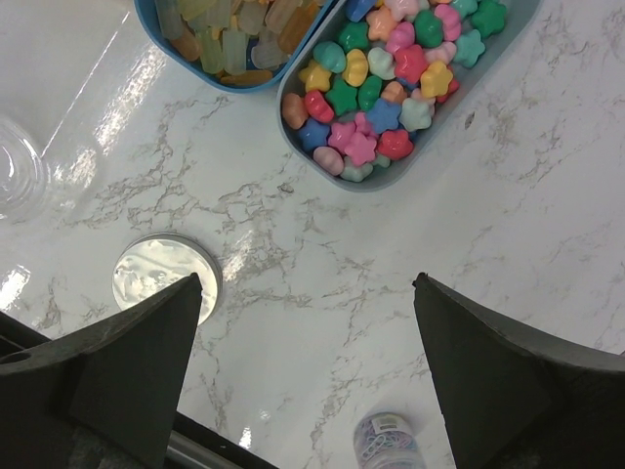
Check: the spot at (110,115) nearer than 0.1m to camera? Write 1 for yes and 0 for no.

0

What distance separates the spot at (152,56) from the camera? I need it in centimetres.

26.6

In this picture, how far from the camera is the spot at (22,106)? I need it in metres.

0.270

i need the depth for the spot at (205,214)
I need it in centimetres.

30.1

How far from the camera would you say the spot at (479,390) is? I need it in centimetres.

9.3

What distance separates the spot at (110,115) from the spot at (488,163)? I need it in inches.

11.5

